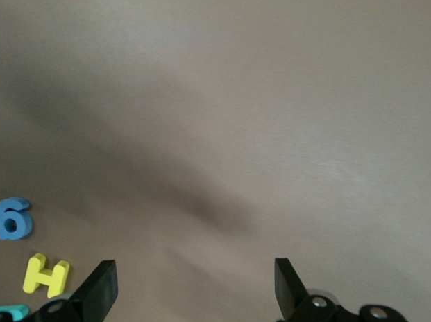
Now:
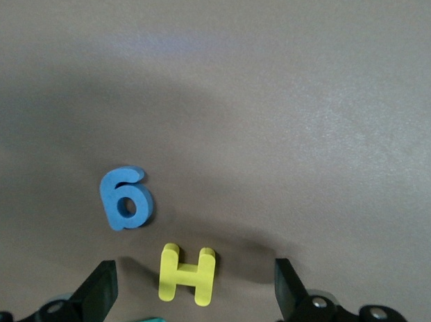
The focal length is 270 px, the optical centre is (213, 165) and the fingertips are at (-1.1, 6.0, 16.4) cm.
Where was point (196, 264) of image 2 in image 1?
[52, 271]
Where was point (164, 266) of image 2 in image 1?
[29, 269]
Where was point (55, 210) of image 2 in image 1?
out of view
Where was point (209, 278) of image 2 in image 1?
[59, 281]
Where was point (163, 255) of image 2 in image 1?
[30, 261]
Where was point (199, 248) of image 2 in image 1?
[58, 260]
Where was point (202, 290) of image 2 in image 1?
[53, 289]
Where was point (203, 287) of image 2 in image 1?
[54, 286]
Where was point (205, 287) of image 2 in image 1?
[55, 287]
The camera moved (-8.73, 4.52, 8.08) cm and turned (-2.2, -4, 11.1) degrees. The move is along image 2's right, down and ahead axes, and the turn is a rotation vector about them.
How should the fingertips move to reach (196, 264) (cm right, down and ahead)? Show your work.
In image 1: (52, 271)
Lens distortion: small
Without the rotation = (52, 271) rotated by (2.2, 4, -11.1) degrees = (100, 281)
Disparity in x = 100 - 196 = -96 px
Pixels from centre = 100 - 213 = -113 px
Depth = (focal length × move right - pixels from centre × move ahead) / disparity = (270 × (-8.73) - (-113) × 8.08) / (-96) = (-2357.1 - (-913.04)) / (-96) = -1444.06 / (-96) = 15.0 cm
Right of the camera = (x - centre x) × depth / focal length = (196 - 213) × 15.0 / 270 = -0.9 cm
Down from the camera = (y - centre y) × depth / focal length = (264 - 165) × 15.0 / 270 = 5.5 cm
Offset = (right, down, depth) - fingertips = (-0.9, 5.5, 15.0) - (-1.1, 6.0, 16.4) = (0.2, -0.5, -1.4) cm
Between the fingers? yes
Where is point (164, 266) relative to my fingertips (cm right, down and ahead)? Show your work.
In image 1: (29, 269)
Lens distortion: small
Without the rotation = (29, 269) rotated by (2.2, 4, -11.1) degrees = (79, 283)
Disparity in x = 79 - 164 = -85 px
Pixels from centre = 79 - 213 = -134 px
Depth = (focal length × move right - pixels from centre × move ahead) / disparity = (270 × (-8.73) - (-134) × 8.08) / (-85) = (-2357.1 - (-1082.72)) / (-85) = -1274.38 / (-85) = 15.0 cm
Right of the camera ≈ -2.8 cm
Down from the camera ≈ 5.8 cm
Offset = (right, down, depth) - fingertips = (-2.8, 5.8, 15.0) - (-1.1, 6.0, 16.4) = (-1.7, -0.2, -1.4) cm
Between the fingers? yes
